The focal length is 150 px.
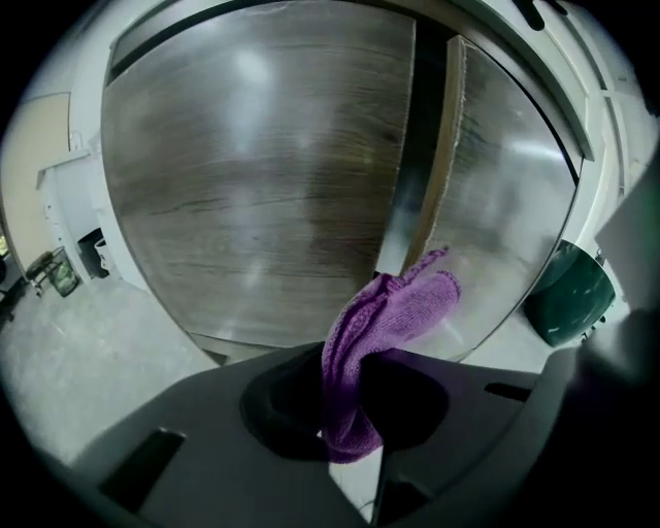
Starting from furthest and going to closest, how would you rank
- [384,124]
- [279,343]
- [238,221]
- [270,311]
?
1. [279,343]
2. [270,311]
3. [238,221]
4. [384,124]

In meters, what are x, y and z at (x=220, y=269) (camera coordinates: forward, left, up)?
(0.166, 0.140, -0.007)

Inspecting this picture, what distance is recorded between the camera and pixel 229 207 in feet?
0.419

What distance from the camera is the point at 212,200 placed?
0.401 feet

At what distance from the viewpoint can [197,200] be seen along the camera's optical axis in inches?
4.72

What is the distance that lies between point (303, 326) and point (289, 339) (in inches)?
2.08

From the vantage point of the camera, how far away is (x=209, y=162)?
0.103 metres

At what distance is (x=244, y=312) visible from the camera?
0.211m

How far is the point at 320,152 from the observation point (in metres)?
0.106

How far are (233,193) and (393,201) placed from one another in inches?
5.70

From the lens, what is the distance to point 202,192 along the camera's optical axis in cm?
11.7

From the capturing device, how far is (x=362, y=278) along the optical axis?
6.96 inches

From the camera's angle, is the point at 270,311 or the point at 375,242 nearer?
the point at 375,242

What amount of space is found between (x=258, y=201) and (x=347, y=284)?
128 millimetres

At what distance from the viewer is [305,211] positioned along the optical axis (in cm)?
13.4

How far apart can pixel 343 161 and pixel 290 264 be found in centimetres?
11.3

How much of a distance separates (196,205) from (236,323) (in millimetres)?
190

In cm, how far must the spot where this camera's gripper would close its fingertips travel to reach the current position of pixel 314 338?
16.1

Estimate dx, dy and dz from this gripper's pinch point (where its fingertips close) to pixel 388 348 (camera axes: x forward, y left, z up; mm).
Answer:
(-26, -24, 3)

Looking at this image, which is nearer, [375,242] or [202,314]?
[375,242]

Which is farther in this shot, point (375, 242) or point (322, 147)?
point (375, 242)

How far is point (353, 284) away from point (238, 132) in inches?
7.39

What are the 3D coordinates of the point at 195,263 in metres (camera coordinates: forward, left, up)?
(0.160, 0.177, 0.001)

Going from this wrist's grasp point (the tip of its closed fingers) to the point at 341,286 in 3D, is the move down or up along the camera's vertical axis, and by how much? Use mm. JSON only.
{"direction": "up", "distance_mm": 27}

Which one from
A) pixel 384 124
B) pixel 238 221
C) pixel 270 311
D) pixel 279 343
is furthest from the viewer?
pixel 279 343

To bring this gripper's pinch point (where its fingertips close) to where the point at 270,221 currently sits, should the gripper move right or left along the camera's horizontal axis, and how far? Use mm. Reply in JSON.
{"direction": "left", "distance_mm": 67}

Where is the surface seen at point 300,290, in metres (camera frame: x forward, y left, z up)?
(0.186, 0.041, -0.032)
